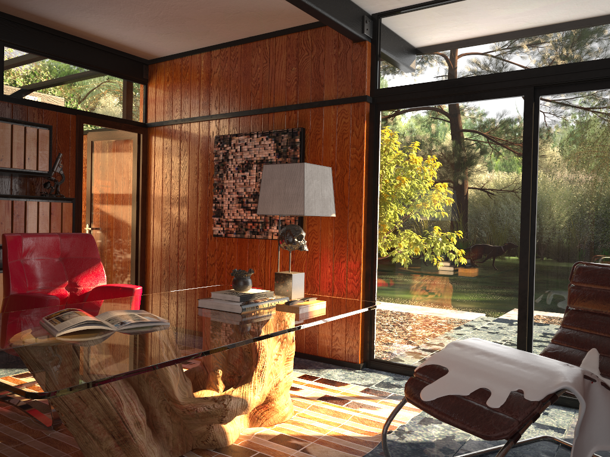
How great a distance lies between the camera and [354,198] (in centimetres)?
384

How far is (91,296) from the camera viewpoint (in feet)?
10.6

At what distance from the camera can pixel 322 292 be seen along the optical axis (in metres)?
4.00

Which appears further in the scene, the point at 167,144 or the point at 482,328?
the point at 167,144

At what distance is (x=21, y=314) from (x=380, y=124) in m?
2.60

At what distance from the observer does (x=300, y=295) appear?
2.93 metres

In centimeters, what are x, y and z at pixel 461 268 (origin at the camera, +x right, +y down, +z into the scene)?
(103, 27, 348)

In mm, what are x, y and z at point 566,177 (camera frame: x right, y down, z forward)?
(1570, -306, 3175)

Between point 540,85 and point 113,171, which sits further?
point 113,171

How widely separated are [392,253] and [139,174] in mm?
2706

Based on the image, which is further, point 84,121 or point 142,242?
point 142,242

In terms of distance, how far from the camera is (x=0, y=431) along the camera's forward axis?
2.57 metres

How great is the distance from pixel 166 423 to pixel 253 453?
1.40ft

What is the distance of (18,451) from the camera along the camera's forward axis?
7.71 ft

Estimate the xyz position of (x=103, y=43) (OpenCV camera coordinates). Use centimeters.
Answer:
(-176, -162, 461)

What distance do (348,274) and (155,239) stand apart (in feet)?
6.96

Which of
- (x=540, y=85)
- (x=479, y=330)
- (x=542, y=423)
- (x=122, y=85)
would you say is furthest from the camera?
(x=122, y=85)

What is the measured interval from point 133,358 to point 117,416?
460mm

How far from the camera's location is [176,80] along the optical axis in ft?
16.0

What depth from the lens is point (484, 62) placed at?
340cm

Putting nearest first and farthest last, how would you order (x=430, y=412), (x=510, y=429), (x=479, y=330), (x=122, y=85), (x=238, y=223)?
1. (x=510, y=429)
2. (x=430, y=412)
3. (x=479, y=330)
4. (x=238, y=223)
5. (x=122, y=85)

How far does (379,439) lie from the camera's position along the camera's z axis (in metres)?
2.56

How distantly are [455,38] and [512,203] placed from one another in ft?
3.81
